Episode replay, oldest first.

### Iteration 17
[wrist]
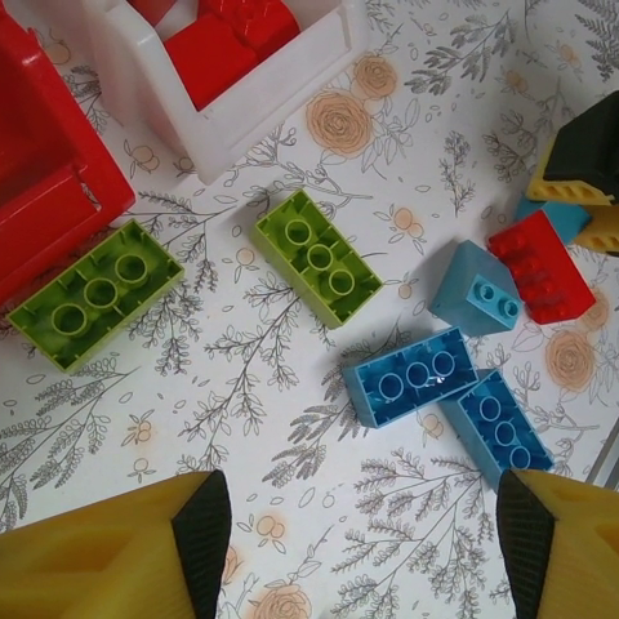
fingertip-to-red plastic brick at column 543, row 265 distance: 8.9 inches.
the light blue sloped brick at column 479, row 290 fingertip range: 6.8 inches.

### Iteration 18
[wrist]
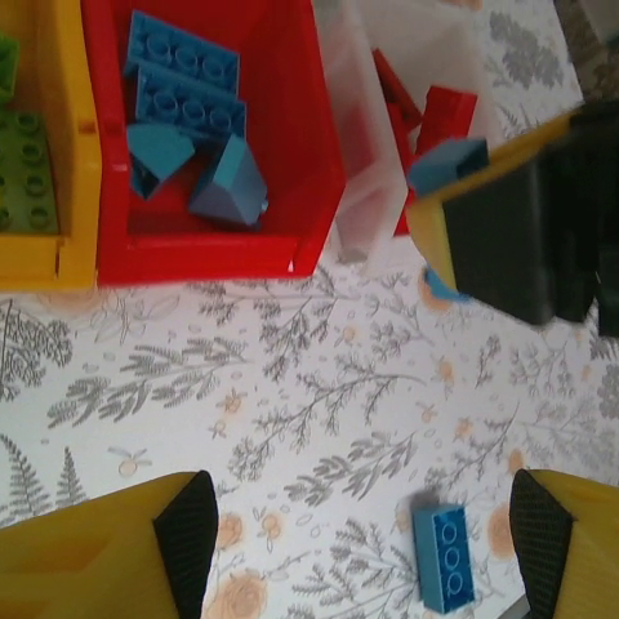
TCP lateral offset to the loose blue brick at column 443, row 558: Right by 2.3 inches.
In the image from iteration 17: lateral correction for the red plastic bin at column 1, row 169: Left by 6.2 inches.
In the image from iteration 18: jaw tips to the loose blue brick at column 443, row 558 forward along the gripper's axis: 6.3 inches.
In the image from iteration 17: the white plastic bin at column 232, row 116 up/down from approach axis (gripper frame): Up by 2.1 inches.
